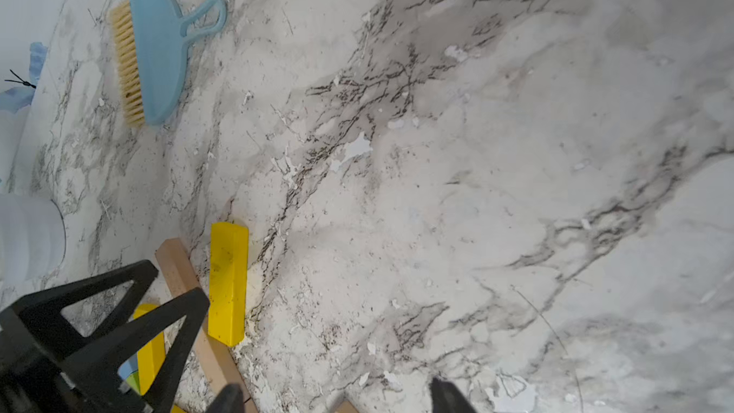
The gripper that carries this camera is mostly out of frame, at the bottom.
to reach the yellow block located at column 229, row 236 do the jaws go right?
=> No.
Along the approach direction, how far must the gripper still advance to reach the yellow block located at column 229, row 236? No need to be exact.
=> 7 inches.
